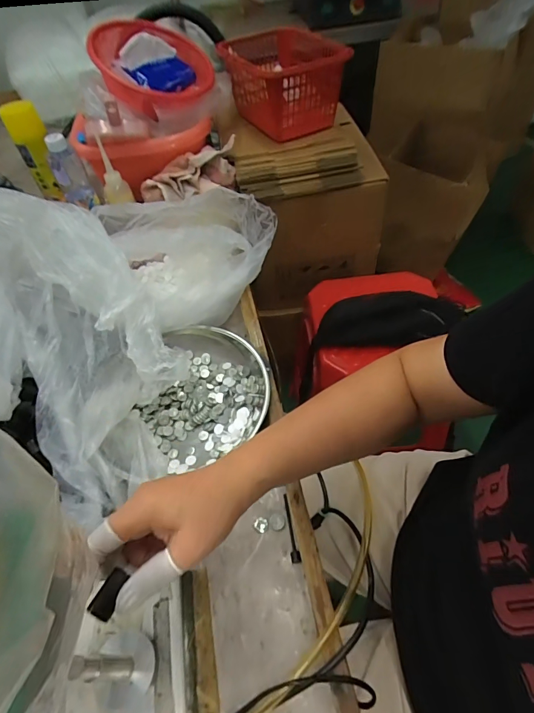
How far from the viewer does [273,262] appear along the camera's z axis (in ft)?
3.06

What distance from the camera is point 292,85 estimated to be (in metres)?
0.72

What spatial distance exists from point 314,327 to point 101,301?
50.2cm

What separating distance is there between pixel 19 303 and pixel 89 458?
0.20 meters

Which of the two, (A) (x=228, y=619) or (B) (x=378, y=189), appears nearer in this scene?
(A) (x=228, y=619)

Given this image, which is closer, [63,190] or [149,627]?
[149,627]

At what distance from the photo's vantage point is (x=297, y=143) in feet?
2.58

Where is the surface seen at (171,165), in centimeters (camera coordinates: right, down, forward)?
(-18.4, -36.5, 74.8)

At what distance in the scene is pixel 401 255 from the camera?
4.417 ft

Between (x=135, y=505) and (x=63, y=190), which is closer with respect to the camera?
(x=135, y=505)

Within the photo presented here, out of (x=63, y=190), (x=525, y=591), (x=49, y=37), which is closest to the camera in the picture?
(x=525, y=591)

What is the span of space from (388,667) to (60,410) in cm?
45.2

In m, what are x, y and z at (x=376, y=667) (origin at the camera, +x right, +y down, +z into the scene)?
(0.117, 0.334, 0.419)

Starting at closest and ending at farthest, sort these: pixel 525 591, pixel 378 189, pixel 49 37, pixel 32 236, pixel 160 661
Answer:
pixel 525 591, pixel 160 661, pixel 32 236, pixel 378 189, pixel 49 37

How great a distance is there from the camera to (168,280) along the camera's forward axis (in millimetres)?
667

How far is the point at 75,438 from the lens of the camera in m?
0.43

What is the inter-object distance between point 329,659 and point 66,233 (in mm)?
518

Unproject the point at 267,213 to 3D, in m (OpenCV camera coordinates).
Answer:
(0.001, -0.196, 0.535)

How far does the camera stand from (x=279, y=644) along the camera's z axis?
35.7 centimetres

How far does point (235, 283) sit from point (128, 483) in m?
0.30

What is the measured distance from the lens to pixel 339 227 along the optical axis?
89.8 cm

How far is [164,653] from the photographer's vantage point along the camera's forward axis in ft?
1.06

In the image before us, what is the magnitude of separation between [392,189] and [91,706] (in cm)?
118.0
